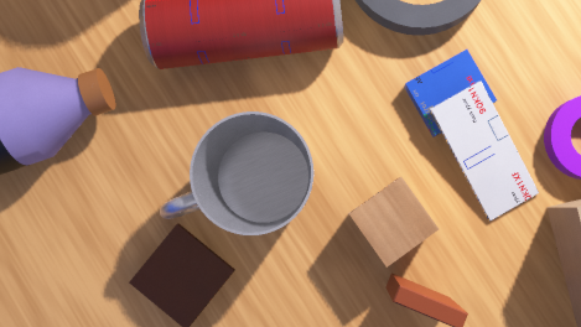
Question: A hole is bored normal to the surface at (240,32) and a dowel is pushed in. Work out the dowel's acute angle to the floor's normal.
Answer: ~32°.

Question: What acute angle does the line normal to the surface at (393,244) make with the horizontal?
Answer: ~90°.

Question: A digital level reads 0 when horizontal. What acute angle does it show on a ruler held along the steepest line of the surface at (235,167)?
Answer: ~0°.

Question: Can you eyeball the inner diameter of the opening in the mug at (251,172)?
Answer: ~7 centimeters.

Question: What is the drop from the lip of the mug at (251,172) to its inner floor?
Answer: ~7 centimeters.

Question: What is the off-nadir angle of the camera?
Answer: ~5°.

